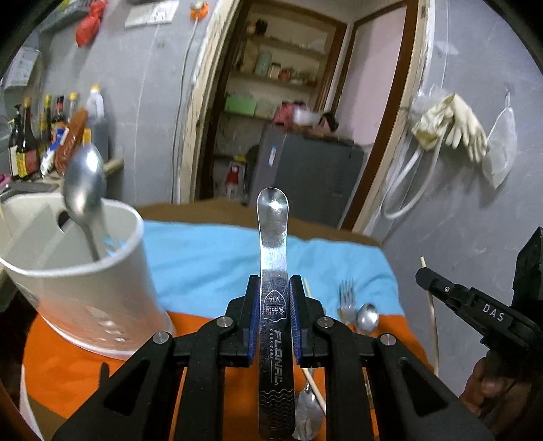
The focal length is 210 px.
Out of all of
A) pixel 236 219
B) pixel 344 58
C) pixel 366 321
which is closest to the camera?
pixel 366 321

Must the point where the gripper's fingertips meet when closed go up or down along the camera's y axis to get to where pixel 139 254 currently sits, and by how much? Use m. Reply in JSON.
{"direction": "up", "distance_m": 0.021}

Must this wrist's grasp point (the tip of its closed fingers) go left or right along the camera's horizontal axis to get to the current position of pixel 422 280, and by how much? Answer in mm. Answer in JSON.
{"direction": "right", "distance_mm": 148}

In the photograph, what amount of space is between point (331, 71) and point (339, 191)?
121.8 centimetres

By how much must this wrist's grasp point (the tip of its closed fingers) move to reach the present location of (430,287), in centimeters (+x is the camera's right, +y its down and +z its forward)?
(14.9, 2.0, 1.9)

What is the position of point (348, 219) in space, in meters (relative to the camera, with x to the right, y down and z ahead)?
(0.348, -0.042, 0.926)

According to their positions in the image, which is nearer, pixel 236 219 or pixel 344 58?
pixel 236 219

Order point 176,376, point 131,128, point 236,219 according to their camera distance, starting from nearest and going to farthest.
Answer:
point 176,376 → point 236,219 → point 131,128

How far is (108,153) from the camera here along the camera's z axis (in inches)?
19.62

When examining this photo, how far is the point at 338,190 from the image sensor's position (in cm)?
114.8

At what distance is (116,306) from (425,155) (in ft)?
3.022

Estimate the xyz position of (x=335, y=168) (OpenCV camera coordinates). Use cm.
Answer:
(34.0, -33.1, 106.7)

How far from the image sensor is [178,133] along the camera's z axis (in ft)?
1.738

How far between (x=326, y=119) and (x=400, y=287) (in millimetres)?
1244

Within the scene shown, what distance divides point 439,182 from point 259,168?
101.1 cm

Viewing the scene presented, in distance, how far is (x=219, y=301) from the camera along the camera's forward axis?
0.724 feet

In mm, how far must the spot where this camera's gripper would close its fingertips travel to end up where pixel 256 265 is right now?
149

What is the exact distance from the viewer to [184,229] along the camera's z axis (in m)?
0.285

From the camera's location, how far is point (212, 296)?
0.731ft

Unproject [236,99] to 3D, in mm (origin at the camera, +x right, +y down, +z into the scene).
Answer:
(-293, -1048, 1438)

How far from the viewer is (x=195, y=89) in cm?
47.4

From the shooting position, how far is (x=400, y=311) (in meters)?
0.285

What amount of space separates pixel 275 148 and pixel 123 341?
3.447ft

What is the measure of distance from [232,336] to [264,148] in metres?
1.234

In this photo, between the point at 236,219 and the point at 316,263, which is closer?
the point at 316,263

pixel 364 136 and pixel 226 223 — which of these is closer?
pixel 226 223

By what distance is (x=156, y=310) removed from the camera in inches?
5.02
